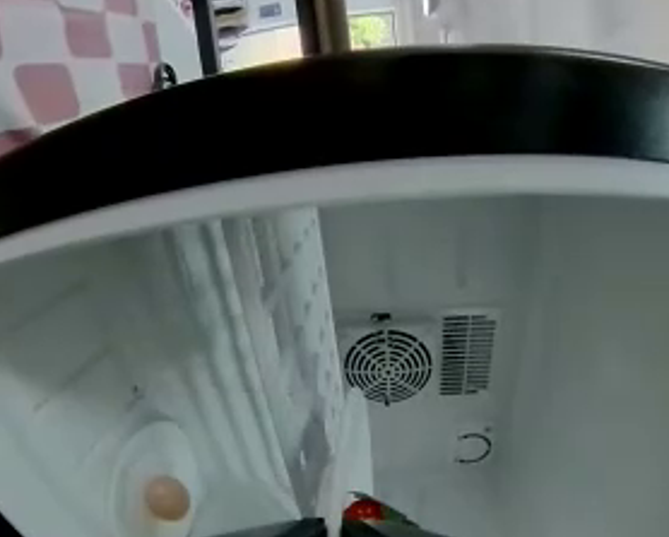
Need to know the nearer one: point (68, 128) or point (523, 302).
point (68, 128)
